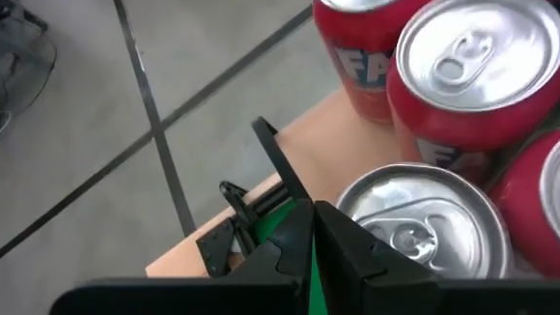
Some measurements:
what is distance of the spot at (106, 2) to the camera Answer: About 2.46 m.
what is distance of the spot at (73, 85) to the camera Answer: About 2.28 m.
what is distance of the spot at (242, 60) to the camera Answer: About 1.67 m.
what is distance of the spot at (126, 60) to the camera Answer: About 2.11 m.
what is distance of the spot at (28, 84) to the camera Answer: About 2.53 m.
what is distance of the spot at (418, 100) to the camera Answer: About 0.12 m.
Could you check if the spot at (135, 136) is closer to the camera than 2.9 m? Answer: Yes.
